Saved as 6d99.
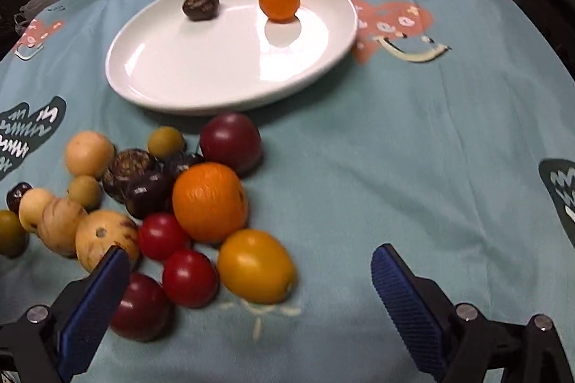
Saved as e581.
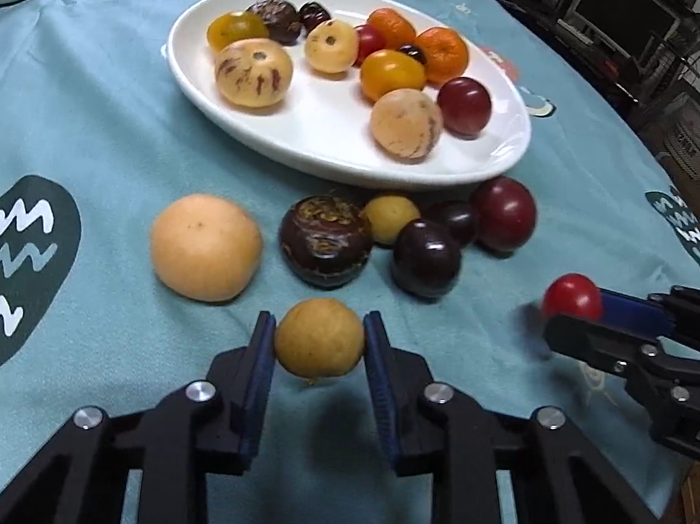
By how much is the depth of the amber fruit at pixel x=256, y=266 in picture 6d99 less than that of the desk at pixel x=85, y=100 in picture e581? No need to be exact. 6cm
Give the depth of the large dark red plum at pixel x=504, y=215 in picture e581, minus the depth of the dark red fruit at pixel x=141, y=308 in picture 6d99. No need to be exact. 3cm
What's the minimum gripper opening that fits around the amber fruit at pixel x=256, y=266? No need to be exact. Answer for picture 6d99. about 4cm
